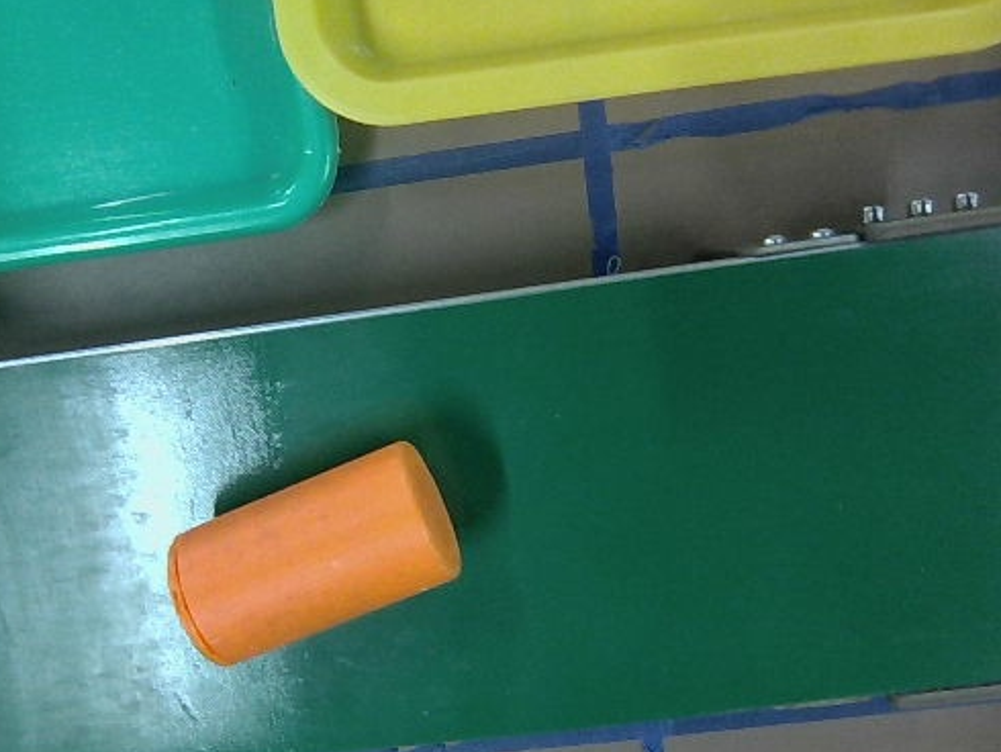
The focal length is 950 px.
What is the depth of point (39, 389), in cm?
30.9
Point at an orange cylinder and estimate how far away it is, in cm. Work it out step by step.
Location: (354, 540)
Edges: (179, 609), (443, 503)
Apparent size = sqrt((443 - 179)^2 + (609 - 503)^2) = 284 px
True size: about 8.9 cm
Depth = focal length * true size / apparent size = 950 * 8.9 / 284 = 29.8 cm
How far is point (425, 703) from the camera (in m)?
0.328
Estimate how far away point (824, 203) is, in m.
0.352
